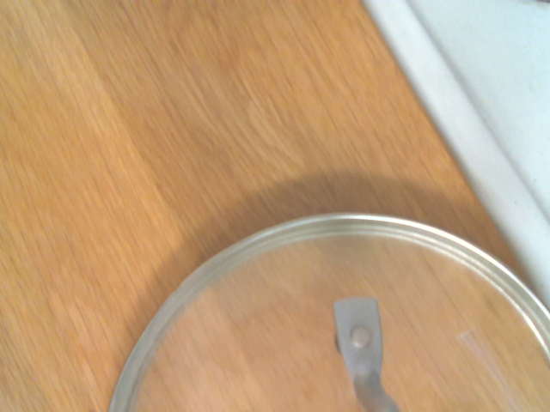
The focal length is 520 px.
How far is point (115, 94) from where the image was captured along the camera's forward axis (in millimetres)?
195

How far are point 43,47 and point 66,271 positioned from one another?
8.4 centimetres

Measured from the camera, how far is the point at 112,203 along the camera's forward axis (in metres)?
0.189

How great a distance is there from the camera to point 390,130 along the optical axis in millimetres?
197

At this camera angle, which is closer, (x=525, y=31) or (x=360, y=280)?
(x=360, y=280)

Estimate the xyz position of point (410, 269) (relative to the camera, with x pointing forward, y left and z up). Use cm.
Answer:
(19.0, -4.9, -2.5)

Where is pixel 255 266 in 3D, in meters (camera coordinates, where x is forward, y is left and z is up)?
(0.185, 0.007, -0.023)

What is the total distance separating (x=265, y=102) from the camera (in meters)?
0.198

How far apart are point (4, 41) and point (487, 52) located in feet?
0.621

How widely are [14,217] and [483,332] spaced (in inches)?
6.79

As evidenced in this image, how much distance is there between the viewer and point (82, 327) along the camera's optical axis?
181mm

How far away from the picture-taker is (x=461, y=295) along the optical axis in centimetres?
19.1

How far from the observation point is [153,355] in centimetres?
18.0

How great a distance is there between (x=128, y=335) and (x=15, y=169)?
72mm

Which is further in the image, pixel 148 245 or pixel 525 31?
pixel 525 31

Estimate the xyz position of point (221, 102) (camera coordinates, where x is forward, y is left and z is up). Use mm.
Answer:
(197, 21, 37)

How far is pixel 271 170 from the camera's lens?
19.4 centimetres

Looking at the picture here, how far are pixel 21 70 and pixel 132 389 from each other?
0.400ft

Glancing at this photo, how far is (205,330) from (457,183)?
0.107 metres

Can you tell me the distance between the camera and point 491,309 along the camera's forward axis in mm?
191
